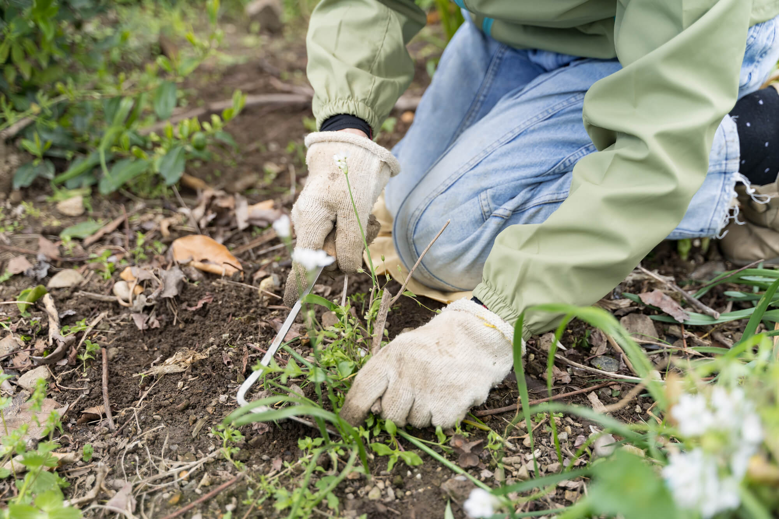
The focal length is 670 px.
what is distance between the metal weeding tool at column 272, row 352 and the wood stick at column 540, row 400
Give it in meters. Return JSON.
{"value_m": 0.264}
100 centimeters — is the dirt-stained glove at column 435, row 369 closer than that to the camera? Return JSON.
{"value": true}
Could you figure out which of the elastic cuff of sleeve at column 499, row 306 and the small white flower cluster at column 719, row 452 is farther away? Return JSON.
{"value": "elastic cuff of sleeve"}
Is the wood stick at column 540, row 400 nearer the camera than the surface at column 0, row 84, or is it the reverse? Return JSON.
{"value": "wood stick at column 540, row 400"}
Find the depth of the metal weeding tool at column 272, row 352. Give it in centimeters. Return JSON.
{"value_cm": 62.5}
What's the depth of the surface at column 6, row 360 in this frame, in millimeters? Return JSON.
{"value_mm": 694}
